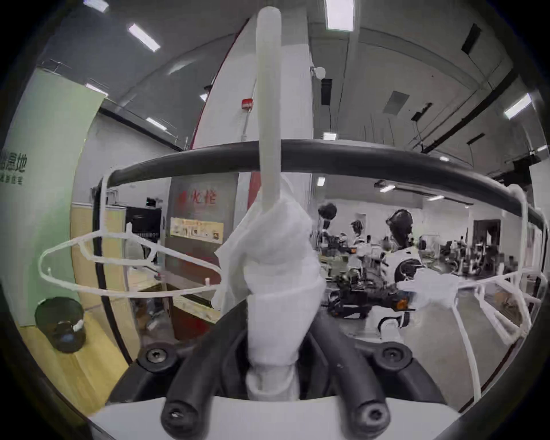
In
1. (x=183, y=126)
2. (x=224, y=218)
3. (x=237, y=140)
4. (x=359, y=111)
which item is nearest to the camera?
(x=224, y=218)

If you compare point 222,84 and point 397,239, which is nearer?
point 397,239

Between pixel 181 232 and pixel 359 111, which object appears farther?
pixel 359 111

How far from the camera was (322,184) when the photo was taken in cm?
585.5

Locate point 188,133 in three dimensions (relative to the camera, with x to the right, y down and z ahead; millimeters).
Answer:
(-3206, -3220, 4979)

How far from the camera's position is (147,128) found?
136.64 inches

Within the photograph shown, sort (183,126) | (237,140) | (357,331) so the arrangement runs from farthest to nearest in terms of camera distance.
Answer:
(183,126), (357,331), (237,140)

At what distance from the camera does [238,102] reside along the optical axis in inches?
46.19

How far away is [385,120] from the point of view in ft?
10.137

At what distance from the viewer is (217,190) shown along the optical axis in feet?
2.968

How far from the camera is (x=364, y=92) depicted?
2520 millimetres

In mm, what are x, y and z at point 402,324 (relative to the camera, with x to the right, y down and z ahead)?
(930, 758, 782)

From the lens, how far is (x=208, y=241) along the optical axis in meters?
0.907

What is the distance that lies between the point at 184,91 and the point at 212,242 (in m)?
4.718

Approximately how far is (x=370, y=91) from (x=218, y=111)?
11.162 ft

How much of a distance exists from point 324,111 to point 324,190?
2.930 m

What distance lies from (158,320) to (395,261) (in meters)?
2.557

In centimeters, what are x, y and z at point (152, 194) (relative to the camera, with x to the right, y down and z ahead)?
(-421.1, -90.5, 455.4)

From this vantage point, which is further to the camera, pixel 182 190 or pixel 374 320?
pixel 374 320

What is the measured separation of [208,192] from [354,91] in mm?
3855

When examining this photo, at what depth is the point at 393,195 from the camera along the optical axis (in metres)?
5.040

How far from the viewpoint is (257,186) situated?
0.961 metres

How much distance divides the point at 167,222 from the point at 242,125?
0.929 metres
